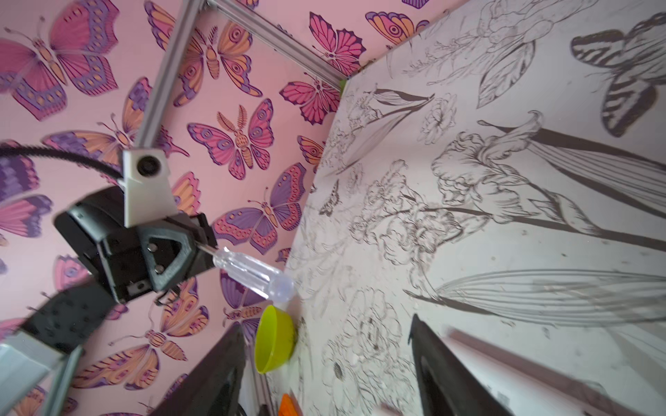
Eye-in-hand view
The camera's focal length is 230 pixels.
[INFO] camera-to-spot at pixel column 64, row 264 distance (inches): 19.4
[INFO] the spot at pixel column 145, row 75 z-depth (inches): 20.3
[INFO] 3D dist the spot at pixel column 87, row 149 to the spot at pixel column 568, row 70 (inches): 30.2
